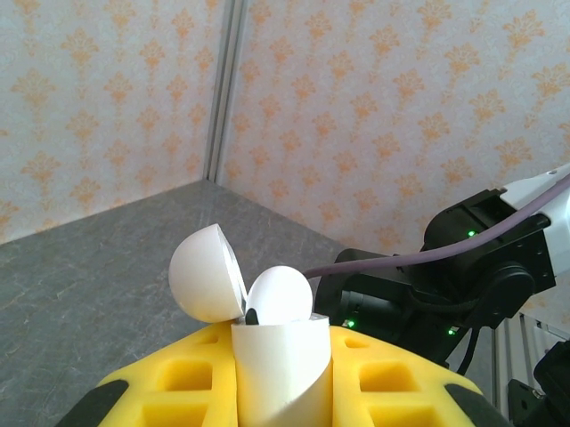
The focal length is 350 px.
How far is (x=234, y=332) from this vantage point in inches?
2.85

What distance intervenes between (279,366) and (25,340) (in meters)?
0.457

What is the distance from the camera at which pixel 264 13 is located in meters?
0.754

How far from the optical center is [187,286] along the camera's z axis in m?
0.083

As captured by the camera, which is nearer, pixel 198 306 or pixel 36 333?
pixel 198 306

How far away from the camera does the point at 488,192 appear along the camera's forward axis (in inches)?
11.16

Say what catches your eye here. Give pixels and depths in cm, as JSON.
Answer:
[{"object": "open white charging case", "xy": [280, 374], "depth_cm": 6.5}]

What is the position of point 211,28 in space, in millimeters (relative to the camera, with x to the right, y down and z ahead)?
(-150, -402, 753)

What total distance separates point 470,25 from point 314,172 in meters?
0.396

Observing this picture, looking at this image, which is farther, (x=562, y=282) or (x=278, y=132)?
(x=278, y=132)

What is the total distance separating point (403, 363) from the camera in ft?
0.224

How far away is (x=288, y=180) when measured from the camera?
2.777ft

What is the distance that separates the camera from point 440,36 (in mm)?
611

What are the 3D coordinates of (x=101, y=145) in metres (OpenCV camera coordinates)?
(-0.330, -0.127, 0.640)

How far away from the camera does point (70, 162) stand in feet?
1.977

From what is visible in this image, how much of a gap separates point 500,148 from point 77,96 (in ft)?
2.384

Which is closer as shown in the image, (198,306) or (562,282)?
(198,306)

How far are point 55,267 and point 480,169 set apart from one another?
726 mm
